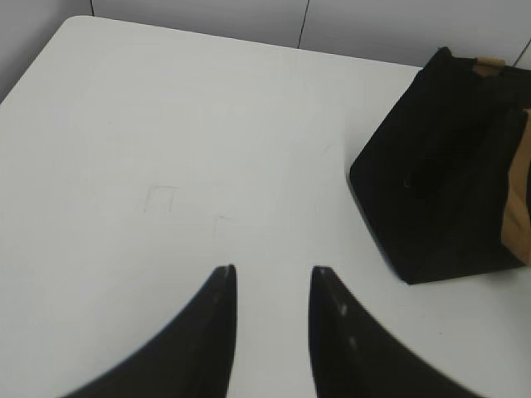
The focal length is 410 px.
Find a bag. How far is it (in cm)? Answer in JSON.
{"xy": [446, 215], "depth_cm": 35.5}
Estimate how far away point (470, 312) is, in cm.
39.9
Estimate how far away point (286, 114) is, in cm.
55.4
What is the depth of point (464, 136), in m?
0.335
